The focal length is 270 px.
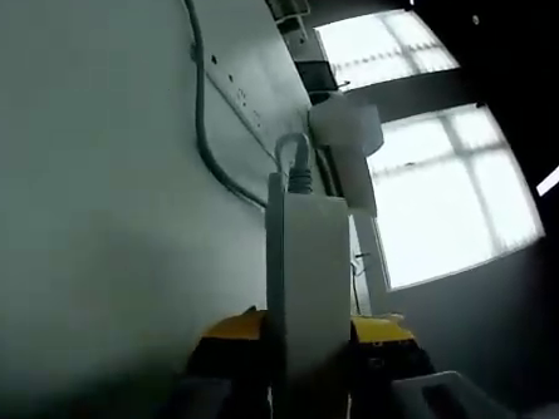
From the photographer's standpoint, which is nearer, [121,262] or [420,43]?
[121,262]

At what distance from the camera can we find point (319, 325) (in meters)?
0.089

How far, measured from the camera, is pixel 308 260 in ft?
0.307

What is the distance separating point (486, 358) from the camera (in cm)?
159.9

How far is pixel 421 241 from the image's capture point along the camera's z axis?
2.216 m

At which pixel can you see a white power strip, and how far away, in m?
(309, 265), 0.093 m

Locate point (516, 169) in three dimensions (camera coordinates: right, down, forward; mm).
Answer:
(2490, -375, 1915)

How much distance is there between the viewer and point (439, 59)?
262.3cm

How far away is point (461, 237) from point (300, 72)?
2.239 metres

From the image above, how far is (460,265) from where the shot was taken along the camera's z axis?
1.998 m

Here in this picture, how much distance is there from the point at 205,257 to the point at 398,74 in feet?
11.485

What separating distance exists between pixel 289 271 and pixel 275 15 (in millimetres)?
3146

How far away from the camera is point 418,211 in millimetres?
2294

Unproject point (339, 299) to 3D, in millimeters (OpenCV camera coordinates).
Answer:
(22, 34, 92)

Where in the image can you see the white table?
(52, 139)

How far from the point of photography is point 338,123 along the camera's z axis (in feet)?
2.537

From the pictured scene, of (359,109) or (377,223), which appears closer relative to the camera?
(359,109)

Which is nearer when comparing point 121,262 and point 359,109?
point 121,262

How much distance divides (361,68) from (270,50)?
3.122 meters
